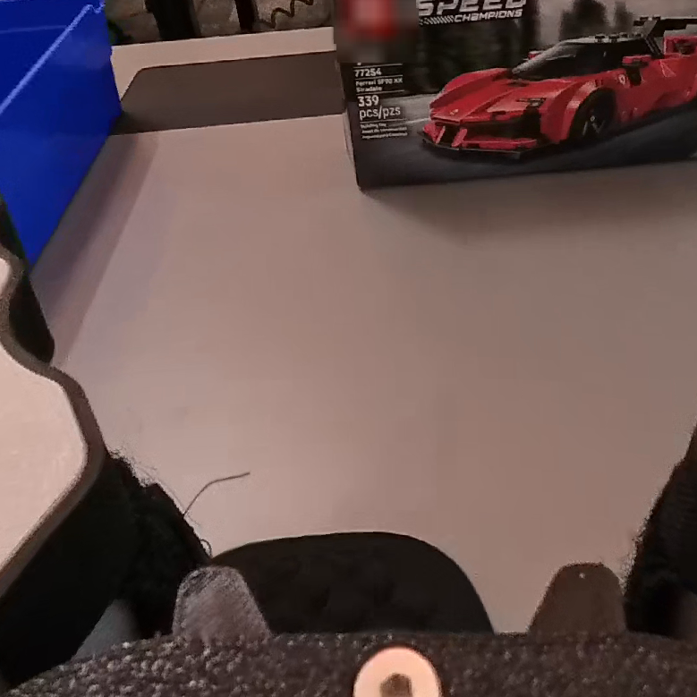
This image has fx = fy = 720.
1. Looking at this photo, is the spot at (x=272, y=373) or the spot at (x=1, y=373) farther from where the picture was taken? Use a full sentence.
In this photo, of the spot at (x=272, y=373) and the spot at (x=1, y=373), the more distant one is the spot at (x=272, y=373).
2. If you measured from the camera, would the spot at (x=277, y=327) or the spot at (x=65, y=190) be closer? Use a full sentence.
Comparing how far the spot at (x=277, y=327) and the spot at (x=65, y=190) are from the camera, the nearer is the spot at (x=277, y=327).
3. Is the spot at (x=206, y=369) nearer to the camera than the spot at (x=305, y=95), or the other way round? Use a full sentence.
Comparing the spot at (x=305, y=95) with the spot at (x=206, y=369), the nearer to the camera is the spot at (x=206, y=369).
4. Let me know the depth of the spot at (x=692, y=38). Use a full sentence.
The spot at (x=692, y=38) has a depth from the camera of 39.9 cm.
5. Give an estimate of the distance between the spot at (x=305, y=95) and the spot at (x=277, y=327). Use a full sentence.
The distance of the spot at (x=305, y=95) from the spot at (x=277, y=327) is about 27.7 cm.
